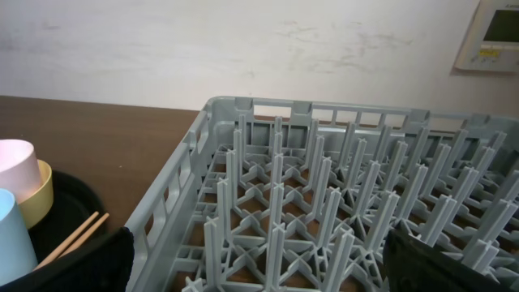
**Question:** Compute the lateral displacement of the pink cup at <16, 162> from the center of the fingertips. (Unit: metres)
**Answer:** 0.261 m to the left

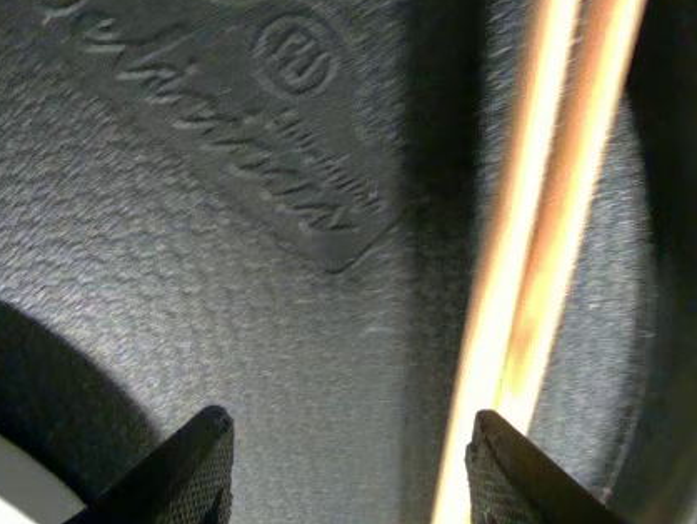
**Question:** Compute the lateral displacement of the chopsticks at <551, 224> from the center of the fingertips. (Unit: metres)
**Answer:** 0.039 m to the right

